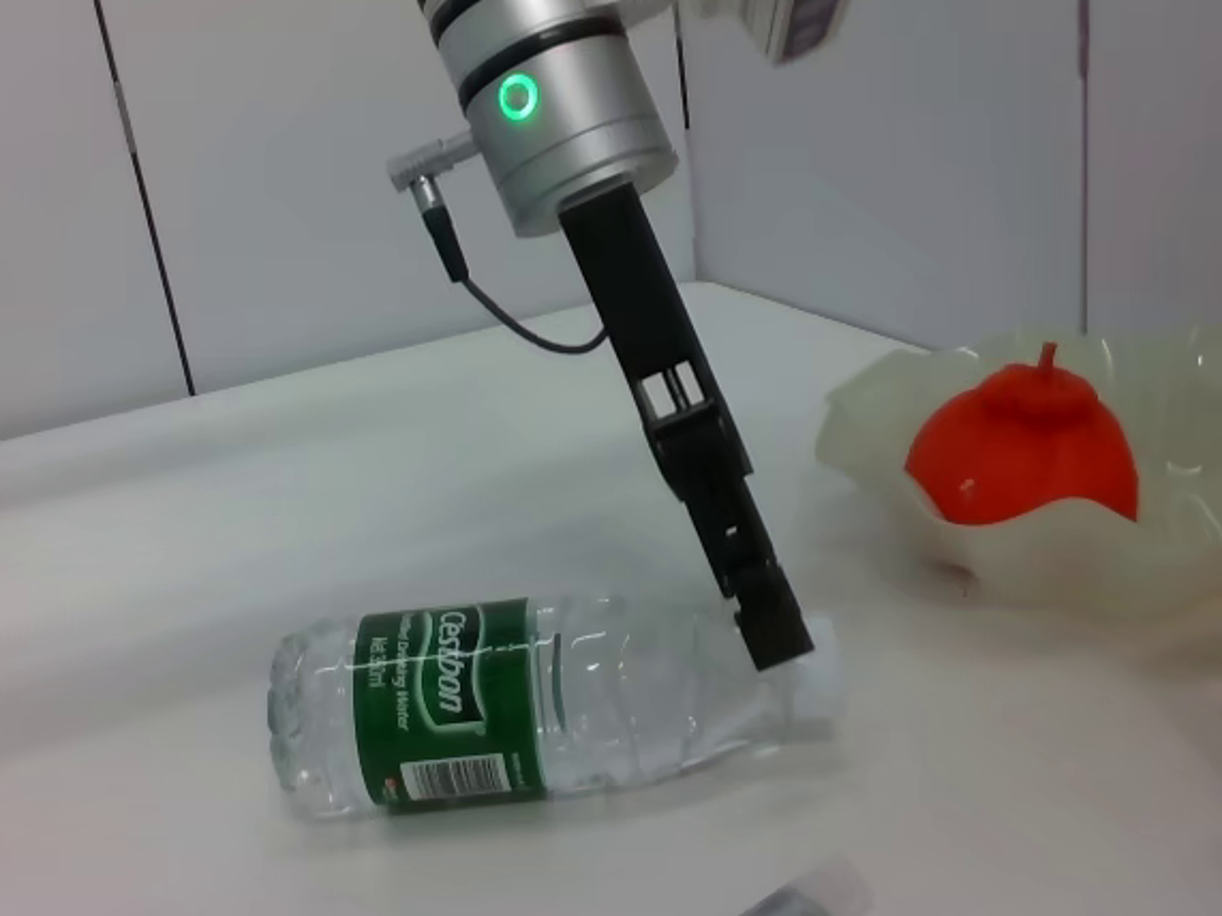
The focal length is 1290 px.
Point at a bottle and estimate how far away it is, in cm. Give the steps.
Pixel: (521, 698)
Edges: (268, 722), (837, 671)
Apparent size = √((837 - 268)² + (722 - 671)²) = 571 px
Actual size ≈ 17.7 cm
Depth = focal length × actual size / apparent size = 1290 × 17.7 / 571 = 40.0 cm
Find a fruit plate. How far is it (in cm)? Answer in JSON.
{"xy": [1073, 553], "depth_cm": 44.9}
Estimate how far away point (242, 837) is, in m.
0.42
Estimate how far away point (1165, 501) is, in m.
0.55
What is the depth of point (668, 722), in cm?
39.7
